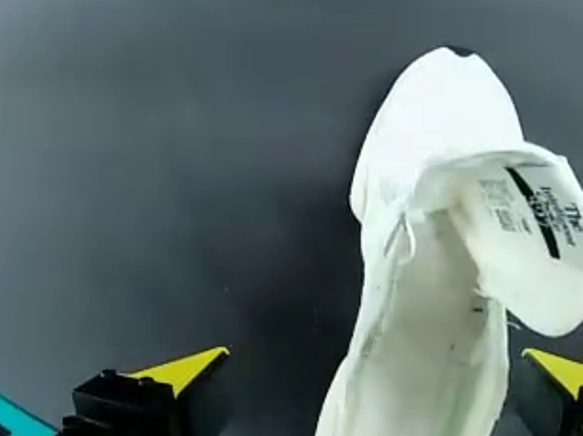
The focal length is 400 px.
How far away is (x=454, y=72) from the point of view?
21.4cm

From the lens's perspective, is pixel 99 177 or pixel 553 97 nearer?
pixel 553 97

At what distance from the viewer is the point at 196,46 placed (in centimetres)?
29.9

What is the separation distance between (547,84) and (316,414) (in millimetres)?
295

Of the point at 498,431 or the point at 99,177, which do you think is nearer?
the point at 498,431

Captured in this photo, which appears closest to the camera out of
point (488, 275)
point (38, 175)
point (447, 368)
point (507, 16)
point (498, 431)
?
point (488, 275)

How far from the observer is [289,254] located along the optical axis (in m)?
0.27

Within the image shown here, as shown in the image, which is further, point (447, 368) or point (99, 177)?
point (99, 177)

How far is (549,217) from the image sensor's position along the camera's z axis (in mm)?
101

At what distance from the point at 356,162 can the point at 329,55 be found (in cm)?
8.4

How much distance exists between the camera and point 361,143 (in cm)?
26.5

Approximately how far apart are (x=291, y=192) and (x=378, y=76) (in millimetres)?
103

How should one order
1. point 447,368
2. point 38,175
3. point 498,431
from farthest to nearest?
point 38,175 → point 498,431 → point 447,368

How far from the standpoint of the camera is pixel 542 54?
249 mm

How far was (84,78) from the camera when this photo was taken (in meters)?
0.32

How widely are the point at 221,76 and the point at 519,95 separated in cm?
22.4

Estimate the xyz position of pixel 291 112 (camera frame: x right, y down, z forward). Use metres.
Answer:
(-0.001, -0.074, 0.277)

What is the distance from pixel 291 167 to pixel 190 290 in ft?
0.36

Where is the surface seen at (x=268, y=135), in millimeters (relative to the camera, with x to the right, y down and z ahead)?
(-17, -57, 277)

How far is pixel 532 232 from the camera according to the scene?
0.12m

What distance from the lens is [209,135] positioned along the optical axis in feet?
0.94

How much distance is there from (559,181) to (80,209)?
0.33m

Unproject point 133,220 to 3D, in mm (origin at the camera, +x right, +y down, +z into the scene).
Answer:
(-121, 3, 289)
